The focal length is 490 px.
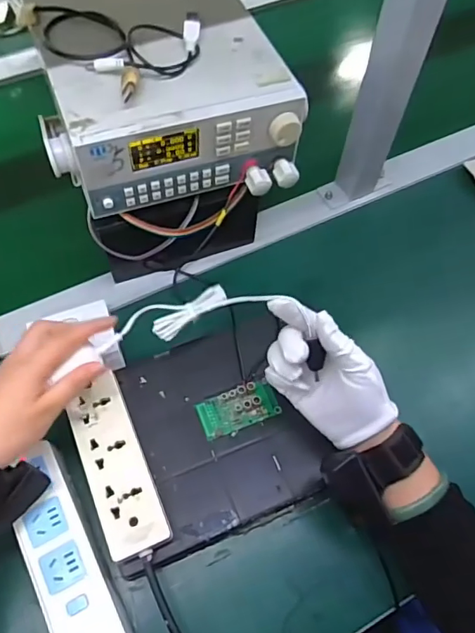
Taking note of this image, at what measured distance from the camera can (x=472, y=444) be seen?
1.849 ft

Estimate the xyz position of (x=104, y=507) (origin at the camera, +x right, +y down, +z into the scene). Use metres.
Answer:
(-0.114, 0.164, 0.419)

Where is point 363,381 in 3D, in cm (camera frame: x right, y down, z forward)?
(10.1, 5.2, 39.9)

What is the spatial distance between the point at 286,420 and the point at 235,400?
2.17 inches

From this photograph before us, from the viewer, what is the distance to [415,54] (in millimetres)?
489

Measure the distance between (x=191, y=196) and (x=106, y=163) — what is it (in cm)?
10.0

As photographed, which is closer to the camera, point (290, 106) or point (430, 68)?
point (290, 106)

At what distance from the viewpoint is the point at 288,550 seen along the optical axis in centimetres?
45.1

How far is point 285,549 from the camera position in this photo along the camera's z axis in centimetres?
45.2

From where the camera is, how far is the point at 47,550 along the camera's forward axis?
0.42 m

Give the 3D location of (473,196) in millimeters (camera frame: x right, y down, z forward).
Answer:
(315, -161, 668)

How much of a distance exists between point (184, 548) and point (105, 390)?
160mm

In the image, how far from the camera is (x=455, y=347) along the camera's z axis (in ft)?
1.95

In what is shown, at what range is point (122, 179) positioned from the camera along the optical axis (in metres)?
0.46

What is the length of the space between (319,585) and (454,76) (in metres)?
1.72

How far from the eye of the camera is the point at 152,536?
408 millimetres

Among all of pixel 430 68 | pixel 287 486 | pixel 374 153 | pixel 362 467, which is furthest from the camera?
pixel 430 68

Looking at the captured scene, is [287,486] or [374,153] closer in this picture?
[287,486]

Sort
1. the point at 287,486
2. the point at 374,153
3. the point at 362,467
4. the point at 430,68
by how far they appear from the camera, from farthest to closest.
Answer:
the point at 430,68 > the point at 374,153 > the point at 287,486 > the point at 362,467

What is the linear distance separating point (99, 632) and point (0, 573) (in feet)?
0.32

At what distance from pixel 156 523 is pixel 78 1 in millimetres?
729

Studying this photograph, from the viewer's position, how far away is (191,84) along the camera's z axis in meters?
0.46
